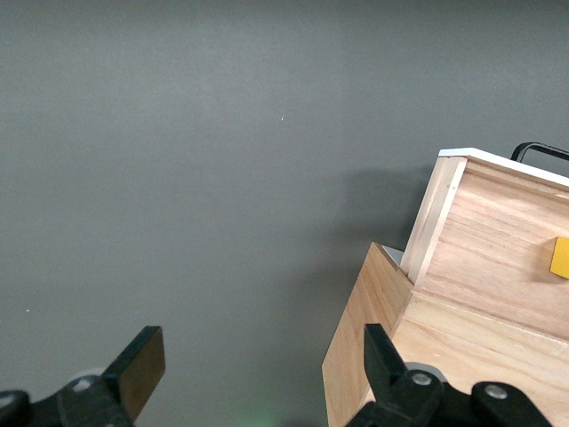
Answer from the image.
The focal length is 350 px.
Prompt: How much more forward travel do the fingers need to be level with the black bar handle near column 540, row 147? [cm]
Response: 25.8 cm forward.

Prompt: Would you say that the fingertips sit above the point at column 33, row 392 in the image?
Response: Yes.

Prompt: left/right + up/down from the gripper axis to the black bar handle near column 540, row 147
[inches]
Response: Go 12.3 in right and 4.9 in up.

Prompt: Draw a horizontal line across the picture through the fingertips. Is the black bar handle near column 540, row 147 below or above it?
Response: The black bar handle near column 540, row 147 appears above the fingertips in the picture.

